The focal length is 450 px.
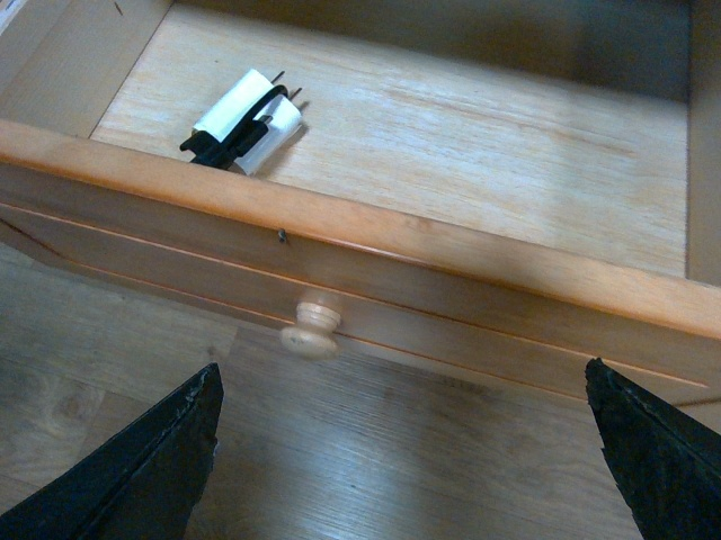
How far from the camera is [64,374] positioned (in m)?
0.52

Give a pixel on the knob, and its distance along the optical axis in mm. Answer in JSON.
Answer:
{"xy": [310, 329], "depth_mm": 166}

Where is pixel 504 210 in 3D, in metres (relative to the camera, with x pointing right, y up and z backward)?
(0.075, 0.034, -0.235)

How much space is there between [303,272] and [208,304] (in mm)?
109

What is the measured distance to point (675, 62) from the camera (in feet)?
0.88

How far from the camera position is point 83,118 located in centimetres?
24.6

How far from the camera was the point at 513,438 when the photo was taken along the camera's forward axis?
476mm

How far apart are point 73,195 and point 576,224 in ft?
0.73

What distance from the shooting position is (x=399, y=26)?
28.6 cm

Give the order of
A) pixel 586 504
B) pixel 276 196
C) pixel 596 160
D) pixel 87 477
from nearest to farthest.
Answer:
pixel 87 477
pixel 276 196
pixel 596 160
pixel 586 504

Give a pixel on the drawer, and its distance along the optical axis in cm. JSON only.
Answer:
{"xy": [472, 252], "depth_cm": 11.4}

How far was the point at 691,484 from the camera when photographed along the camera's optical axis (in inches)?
2.75

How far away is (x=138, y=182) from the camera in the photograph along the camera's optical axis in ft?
0.41

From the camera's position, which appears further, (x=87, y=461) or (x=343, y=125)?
(x=343, y=125)

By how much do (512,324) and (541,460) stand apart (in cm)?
40.5

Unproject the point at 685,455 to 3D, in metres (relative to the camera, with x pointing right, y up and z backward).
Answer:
(0.052, -0.029, -0.072)

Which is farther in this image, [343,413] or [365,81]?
[343,413]

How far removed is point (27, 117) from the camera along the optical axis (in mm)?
211
